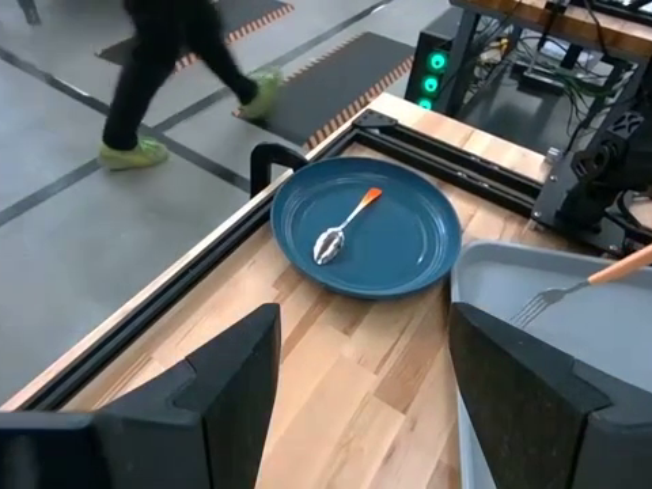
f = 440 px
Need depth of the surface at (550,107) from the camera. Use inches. Depth: 101.1 inches.
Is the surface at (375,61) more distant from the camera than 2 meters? Yep
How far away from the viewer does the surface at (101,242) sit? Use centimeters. It's roughly 171.4 centimeters from the lens.
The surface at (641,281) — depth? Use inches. 22.8 inches.
